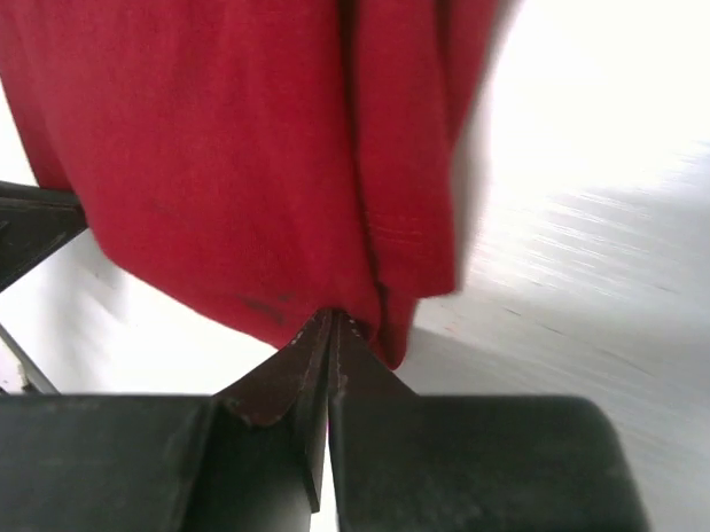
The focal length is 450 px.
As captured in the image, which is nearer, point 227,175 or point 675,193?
point 675,193

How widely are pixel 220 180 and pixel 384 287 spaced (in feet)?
0.231

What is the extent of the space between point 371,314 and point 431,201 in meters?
0.041

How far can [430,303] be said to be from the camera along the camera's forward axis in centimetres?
13.2

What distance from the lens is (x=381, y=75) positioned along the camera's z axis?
0.337 feet

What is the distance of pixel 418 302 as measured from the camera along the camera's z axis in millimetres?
133

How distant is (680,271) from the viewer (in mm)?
90

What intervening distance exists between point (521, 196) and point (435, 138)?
0.080 ft

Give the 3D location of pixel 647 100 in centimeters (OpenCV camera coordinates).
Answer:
(5.6, -3.2, 8.6)

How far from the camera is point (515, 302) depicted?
0.376 ft

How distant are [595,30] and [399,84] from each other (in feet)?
0.130

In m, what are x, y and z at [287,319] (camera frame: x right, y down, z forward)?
(-0.025, 0.019, 0.164)

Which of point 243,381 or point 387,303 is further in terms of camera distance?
point 387,303

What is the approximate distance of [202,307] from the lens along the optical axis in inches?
7.91

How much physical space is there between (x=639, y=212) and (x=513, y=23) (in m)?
0.048

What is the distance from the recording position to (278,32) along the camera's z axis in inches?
4.33

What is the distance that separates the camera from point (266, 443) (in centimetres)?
4.7

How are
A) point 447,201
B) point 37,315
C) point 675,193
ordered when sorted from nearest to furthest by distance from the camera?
point 675,193, point 447,201, point 37,315

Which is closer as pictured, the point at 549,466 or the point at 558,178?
the point at 549,466

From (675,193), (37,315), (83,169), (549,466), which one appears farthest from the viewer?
(37,315)

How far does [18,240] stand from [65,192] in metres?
0.037

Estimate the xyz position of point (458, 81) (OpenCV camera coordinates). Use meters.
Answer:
(0.023, -0.041, 0.101)

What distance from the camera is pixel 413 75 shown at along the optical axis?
10.0cm
